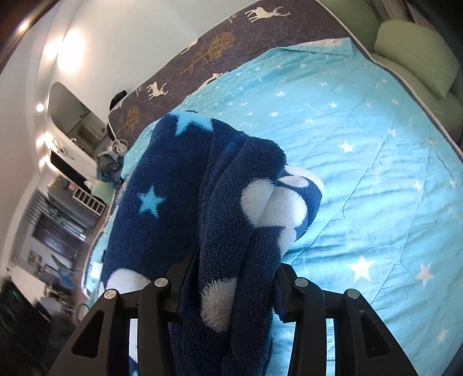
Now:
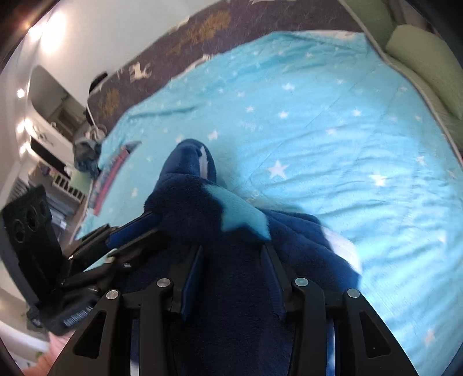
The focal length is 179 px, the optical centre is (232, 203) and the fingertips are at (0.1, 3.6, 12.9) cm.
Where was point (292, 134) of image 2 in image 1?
[280, 125]
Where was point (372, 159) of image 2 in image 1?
[342, 135]
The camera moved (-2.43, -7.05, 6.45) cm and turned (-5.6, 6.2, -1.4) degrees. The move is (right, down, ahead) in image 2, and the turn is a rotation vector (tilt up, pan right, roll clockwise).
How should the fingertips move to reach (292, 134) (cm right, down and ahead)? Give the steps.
In image 1: (280, 125)
Lens distortion: small
Corrected for the turn = (280, 125) rotated by (5.6, -6.2, 1.4) degrees = (264, 106)
Disparity in x = 264 − 292 = -28 px
Pixels from centre = 264 − 232 = 32 px
Depth = (focal length × move right − pixels from centre × move ahead) ÷ disparity = (179 × (-2.43) − 32 × 6.45) ÷ (-28) = (-434.97 − 206.4) ÷ (-28) = -641.37 ÷ (-28) = 22.9 cm
Right of the camera ≈ 8.5 cm
Down from the camera ≈ -9.8 cm
Offset = (right, down, depth) − fingertips = (8.5, -9.8, 22.9) − (0.1, 3.6, 12.9) = (8.4, -13.4, 10.0) cm
If I closed now, would that point be between the fingertips? no
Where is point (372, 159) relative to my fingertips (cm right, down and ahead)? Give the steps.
In image 1: (342, 135)
Lens distortion: too large to triangulate
Depth ≈ 15.4 cm
Right of the camera ≈ 16.1 cm
Down from the camera ≈ -5.0 cm
Offset = (right, down, depth) − fingertips = (16.1, -5.0, 15.4) − (0.1, 3.6, 12.9) = (16.0, -8.6, 2.5) cm
If I closed now, would that point be between the fingertips? no
